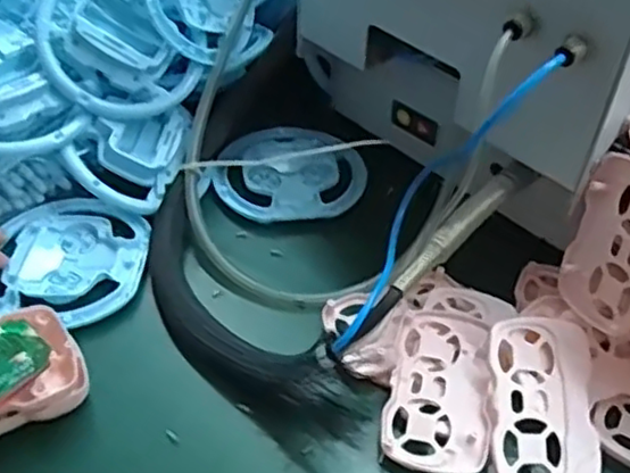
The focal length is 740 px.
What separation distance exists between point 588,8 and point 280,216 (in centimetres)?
24.0

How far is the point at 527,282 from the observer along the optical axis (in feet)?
1.462

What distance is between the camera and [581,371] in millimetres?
380

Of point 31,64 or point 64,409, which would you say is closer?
point 64,409

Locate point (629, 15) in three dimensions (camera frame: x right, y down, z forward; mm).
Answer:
(136, -96, 314)

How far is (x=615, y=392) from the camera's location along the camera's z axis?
0.388 m

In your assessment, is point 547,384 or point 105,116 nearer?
point 547,384

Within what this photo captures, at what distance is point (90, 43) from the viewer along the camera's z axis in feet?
1.556

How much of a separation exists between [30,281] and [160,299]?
7.9cm

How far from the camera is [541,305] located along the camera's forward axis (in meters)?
0.405

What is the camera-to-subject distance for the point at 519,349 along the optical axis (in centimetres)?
38.3

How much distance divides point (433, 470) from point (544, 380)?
0.074 meters

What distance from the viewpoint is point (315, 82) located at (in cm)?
55.6

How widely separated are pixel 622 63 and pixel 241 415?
25.6 centimetres

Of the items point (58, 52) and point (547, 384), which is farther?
point (58, 52)

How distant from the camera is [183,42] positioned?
0.484 metres

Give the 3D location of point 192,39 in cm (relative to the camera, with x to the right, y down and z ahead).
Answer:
(-8.2, -13.3, 50.2)

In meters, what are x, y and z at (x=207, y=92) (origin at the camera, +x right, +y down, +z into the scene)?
(-0.072, -0.096, 0.495)

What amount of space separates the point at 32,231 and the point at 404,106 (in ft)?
0.846

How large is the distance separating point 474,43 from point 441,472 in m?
0.222

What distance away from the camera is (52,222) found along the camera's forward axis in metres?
0.482
